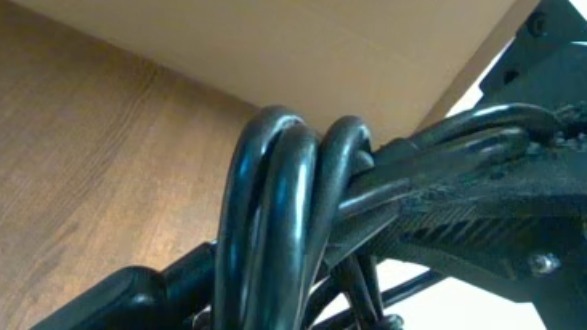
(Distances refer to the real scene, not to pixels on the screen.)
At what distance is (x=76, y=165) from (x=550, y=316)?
536 mm

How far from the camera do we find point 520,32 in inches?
6.66

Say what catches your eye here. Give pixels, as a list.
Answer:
- cables (284, 231)

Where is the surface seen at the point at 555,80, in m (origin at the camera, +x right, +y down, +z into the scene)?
(0.069, -0.022, 0.141)

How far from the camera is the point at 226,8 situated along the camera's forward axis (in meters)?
0.77

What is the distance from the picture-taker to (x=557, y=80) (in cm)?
14.1

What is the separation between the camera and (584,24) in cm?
15.0

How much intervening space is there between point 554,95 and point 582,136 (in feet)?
0.05

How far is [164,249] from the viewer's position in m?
0.55

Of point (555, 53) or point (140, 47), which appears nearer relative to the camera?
point (555, 53)

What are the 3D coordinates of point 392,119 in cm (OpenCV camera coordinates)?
(15.7, -7.4, 85.2)

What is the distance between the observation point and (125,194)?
58.8cm

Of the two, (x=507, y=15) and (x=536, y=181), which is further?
(x=507, y=15)

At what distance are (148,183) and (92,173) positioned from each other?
66mm

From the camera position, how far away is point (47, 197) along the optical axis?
0.53 metres

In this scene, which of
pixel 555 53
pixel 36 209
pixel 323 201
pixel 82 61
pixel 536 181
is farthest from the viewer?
pixel 82 61

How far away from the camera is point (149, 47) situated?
813 millimetres

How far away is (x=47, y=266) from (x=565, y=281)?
0.45 metres
